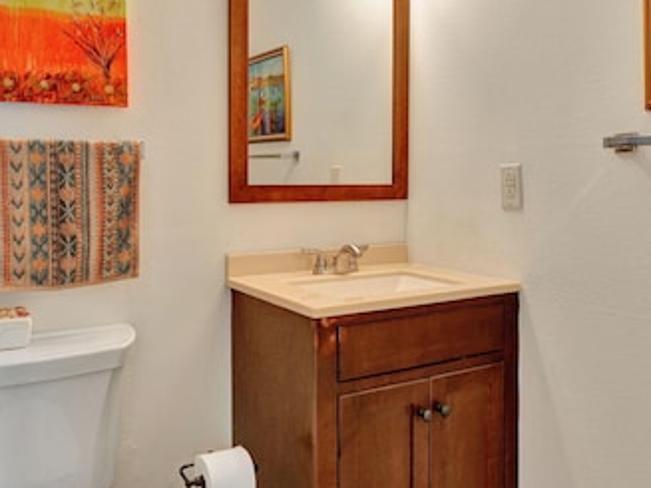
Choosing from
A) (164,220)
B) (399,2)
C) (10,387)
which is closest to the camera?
(10,387)

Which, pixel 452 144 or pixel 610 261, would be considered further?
pixel 452 144

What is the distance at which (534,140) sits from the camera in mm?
1717

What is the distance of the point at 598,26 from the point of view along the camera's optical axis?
1535mm

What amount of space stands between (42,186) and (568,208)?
1.30m

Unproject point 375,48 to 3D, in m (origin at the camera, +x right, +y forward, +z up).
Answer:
(0.16, 2.09, 0.65)

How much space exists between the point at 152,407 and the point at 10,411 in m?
0.45

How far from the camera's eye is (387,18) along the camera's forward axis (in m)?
2.10

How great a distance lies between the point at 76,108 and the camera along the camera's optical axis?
1625 millimetres

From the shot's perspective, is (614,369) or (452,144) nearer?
(614,369)

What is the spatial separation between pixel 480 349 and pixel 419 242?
1.71 ft

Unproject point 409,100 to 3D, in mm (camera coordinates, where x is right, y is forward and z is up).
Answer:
(282, 2146, 487)

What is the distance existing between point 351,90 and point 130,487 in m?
1.34

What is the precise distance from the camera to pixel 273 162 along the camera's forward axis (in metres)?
1.95

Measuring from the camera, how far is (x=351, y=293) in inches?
74.1

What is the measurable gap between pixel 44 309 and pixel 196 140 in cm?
60

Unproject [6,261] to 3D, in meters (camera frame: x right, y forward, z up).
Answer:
(-0.74, 1.49, -0.04)

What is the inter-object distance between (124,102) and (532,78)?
3.58 feet

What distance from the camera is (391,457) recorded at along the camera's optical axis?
161 cm

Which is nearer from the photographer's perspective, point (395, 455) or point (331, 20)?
point (395, 455)

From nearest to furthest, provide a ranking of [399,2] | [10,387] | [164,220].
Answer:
[10,387], [164,220], [399,2]

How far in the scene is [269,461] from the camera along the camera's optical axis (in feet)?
5.64

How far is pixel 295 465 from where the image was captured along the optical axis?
1597 mm
